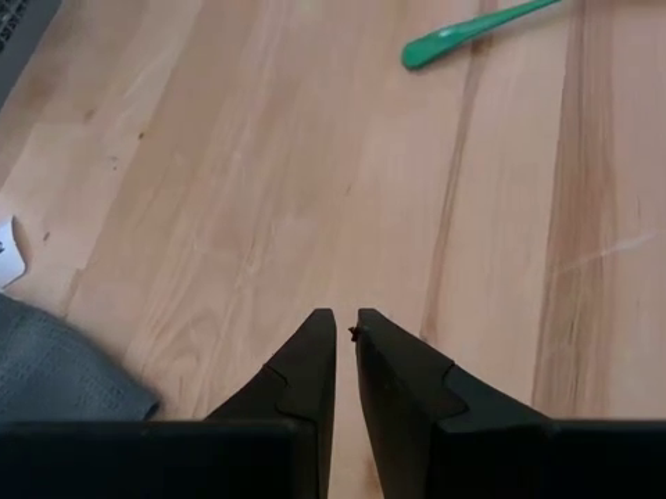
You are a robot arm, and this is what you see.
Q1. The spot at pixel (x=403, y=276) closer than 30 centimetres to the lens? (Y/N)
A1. Y.

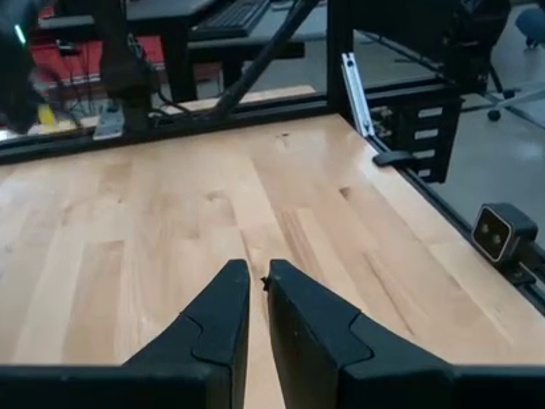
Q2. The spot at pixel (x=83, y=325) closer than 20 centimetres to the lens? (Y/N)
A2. N.

